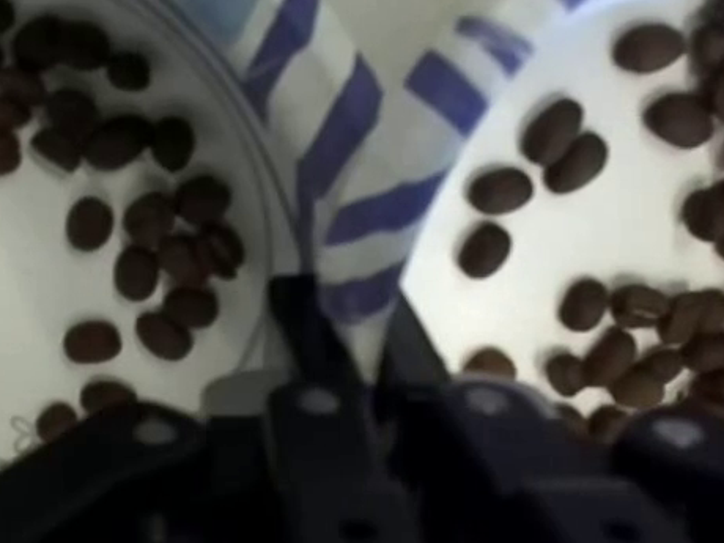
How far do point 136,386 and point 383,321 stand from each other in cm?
7.6

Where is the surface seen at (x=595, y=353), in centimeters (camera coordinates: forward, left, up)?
(21.5, -3.9, -1.4)

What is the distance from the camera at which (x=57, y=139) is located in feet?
0.623

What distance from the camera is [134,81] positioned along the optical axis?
0.188 m

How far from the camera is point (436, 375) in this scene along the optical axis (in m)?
0.141

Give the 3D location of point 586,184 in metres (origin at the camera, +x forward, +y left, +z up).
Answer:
(0.203, -0.036, 0.015)

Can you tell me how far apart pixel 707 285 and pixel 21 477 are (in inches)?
5.50

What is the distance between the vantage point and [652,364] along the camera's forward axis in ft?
0.706

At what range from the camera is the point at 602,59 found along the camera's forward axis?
19.2cm

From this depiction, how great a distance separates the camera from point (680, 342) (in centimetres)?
21.4

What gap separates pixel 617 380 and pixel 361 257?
81 mm

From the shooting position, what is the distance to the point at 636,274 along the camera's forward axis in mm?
211

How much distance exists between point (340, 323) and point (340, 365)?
12mm

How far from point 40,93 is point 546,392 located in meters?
0.104

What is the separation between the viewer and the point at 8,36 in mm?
183

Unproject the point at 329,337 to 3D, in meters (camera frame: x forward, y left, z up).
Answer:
(0.150, 0.004, -0.008)

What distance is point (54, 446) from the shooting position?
0.376 ft

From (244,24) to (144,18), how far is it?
3.9 cm
